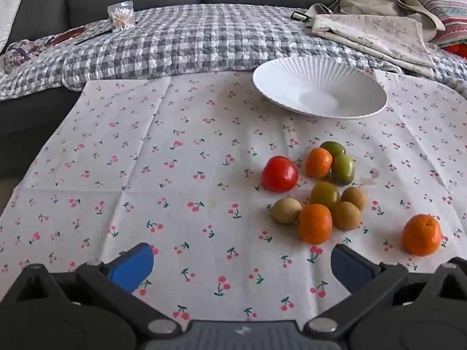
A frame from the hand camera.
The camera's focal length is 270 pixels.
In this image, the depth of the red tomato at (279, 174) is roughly 27.4 centimeters.
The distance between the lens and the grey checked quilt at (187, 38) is 48.8 centimeters.
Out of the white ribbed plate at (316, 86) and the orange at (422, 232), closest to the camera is the orange.
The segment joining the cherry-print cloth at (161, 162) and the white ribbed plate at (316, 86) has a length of 28.9 centimeters.
